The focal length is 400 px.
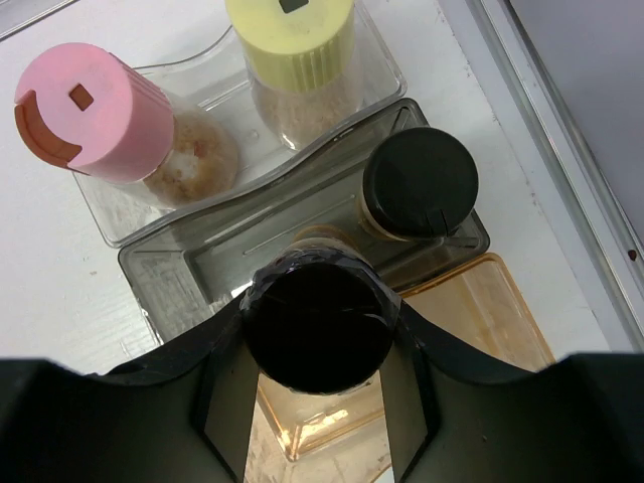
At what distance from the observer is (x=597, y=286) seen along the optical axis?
25.3 cm

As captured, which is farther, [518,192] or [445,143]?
[518,192]

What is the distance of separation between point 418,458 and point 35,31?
0.33m

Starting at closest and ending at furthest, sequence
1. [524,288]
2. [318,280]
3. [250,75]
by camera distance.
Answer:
[318,280] < [250,75] < [524,288]

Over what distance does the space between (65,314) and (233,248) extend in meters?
0.12

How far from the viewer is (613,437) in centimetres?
3.1

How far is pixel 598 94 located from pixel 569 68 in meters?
0.03

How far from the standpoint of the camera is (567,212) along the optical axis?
25.5 centimetres

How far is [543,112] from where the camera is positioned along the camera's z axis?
26.2 centimetres

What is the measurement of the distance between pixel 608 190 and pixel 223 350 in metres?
0.29

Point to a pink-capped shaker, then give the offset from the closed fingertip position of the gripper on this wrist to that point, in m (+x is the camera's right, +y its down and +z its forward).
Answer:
(96,112), offset (-0.080, -0.067, -0.008)

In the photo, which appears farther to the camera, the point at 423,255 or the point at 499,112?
the point at 499,112

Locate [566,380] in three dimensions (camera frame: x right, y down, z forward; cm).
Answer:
(2.3, 1.3, 3.6)

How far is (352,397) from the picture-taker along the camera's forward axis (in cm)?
24.5

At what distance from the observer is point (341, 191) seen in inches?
9.64

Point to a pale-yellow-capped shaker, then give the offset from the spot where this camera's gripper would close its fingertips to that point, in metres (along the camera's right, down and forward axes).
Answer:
(293,34), offset (-0.009, -0.092, -0.012)

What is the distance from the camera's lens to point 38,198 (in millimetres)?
258

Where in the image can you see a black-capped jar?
(420,181)

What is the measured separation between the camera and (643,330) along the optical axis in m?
0.26

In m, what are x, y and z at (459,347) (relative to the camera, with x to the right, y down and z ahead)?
(0.031, 0.024, 0.087)
